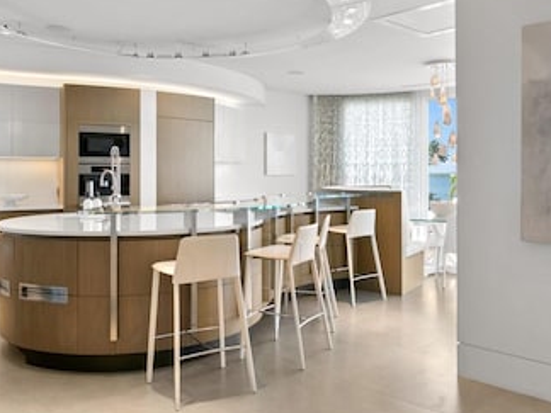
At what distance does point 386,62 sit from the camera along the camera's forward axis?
6661 millimetres

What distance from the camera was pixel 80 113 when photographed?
663cm

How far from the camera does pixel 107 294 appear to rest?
3653mm

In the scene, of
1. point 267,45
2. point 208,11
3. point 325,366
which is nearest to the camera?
point 325,366

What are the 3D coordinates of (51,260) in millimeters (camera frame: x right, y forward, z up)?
(-1501, 3695, -358)

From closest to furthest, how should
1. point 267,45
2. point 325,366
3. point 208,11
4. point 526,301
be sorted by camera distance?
point 526,301 < point 325,366 < point 208,11 < point 267,45

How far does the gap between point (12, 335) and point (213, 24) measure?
3261 millimetres

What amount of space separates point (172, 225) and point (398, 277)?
3011 mm

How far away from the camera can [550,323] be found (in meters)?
3.06

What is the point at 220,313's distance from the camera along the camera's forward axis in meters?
3.74

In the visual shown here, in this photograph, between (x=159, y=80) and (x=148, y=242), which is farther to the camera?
(x=159, y=80)

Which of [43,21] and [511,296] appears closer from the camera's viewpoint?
[511,296]

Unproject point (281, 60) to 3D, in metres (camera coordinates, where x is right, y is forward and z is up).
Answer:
(0.08, 6.59, 1.84)

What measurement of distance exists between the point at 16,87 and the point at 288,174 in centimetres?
459

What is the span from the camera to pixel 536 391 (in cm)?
313

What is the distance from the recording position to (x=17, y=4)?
179 inches

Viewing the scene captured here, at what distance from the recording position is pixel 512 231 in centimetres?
320

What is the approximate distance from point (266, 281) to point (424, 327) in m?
1.43

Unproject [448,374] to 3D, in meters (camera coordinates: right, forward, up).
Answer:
(1.14, 3.55, -1.10)

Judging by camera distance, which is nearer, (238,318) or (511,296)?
(511,296)

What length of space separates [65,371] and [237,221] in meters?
1.55

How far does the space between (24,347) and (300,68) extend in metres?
4.80

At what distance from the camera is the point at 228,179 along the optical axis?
28.5 feet
